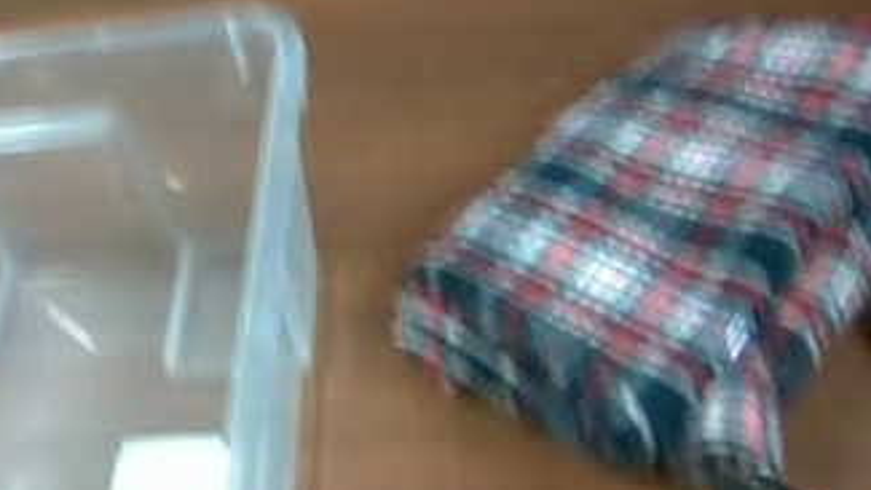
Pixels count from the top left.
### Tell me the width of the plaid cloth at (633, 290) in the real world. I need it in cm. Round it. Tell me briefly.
roughly 14 cm

